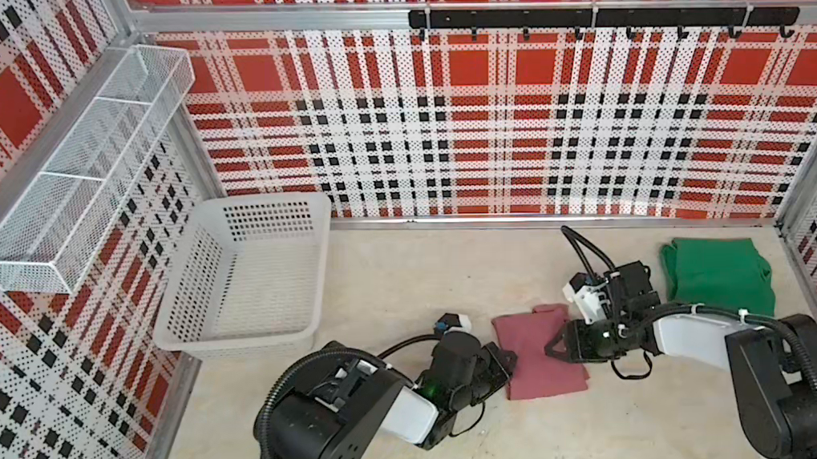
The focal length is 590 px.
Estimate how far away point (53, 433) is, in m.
0.771
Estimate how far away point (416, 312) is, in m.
1.103
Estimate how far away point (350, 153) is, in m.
1.157
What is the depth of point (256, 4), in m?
0.909
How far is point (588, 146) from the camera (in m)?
1.160
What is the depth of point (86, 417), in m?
0.830
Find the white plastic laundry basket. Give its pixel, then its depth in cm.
(246, 275), 115.0 cm
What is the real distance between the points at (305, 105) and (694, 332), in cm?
78.0
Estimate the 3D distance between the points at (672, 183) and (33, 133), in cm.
107.9
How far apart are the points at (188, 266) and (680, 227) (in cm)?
97.8
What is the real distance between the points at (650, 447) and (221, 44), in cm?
95.3
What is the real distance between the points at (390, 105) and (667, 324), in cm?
64.2
